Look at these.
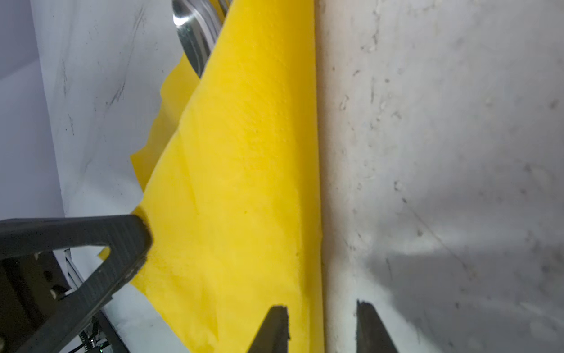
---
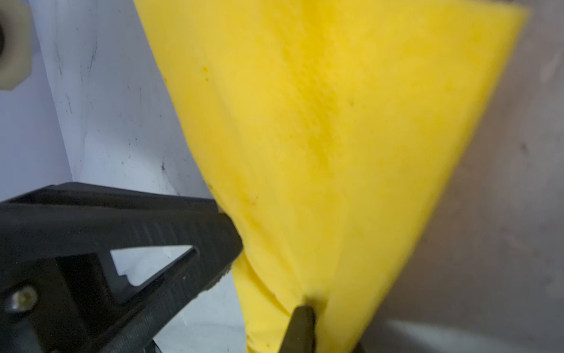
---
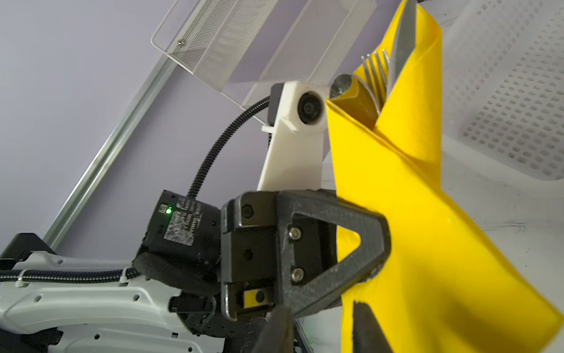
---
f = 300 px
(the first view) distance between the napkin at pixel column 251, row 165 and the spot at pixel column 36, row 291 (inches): 4.8
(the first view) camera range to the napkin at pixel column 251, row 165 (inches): 4.4
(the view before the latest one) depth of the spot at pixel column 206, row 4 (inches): 2.8
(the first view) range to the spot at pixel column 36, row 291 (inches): 6.2
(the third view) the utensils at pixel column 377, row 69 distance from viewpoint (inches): 5.6
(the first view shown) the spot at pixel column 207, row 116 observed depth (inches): 4.4
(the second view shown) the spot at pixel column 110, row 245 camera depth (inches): 4.2
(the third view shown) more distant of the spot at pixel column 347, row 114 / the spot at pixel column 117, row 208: spot at pixel column 117, row 208
